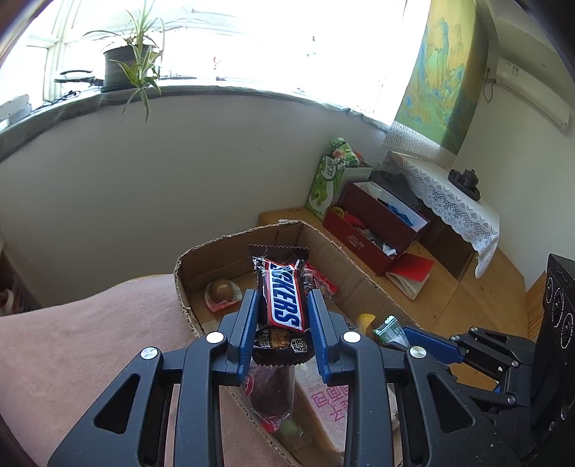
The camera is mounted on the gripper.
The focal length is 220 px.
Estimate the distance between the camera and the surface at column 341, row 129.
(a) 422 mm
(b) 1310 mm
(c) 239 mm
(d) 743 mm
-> d
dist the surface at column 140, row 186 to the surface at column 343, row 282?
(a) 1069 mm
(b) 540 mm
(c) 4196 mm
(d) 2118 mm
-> b
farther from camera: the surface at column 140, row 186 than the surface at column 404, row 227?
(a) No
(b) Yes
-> a
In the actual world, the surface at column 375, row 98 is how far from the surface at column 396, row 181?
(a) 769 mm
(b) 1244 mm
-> b
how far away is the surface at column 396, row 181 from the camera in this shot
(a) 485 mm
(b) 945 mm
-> b
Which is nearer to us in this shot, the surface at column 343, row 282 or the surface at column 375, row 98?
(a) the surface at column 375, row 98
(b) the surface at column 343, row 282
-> b
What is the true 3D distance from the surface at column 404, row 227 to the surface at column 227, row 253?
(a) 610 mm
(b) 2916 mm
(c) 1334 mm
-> a
